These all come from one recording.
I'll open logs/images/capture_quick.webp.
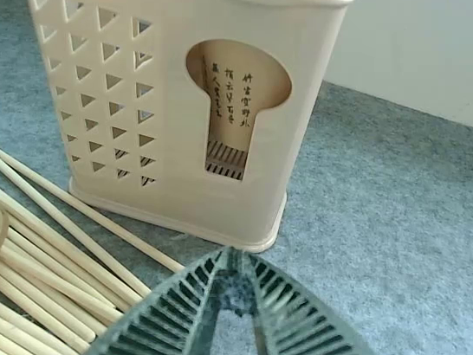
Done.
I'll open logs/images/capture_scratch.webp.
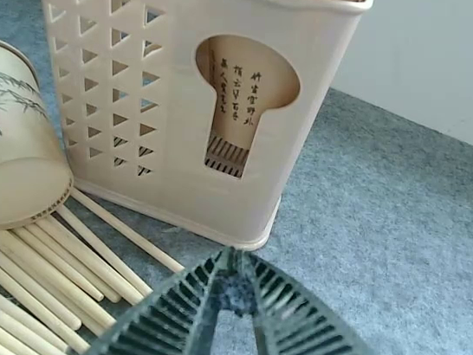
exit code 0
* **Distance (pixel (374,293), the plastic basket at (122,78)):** 7.7 inches
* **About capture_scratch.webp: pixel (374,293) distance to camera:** 9.7 inches
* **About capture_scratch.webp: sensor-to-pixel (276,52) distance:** 6.5 inches
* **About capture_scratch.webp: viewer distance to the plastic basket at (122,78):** 7.8 inches
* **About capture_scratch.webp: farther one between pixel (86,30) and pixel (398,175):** pixel (398,175)
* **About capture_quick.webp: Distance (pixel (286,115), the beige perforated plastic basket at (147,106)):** 2.8 inches
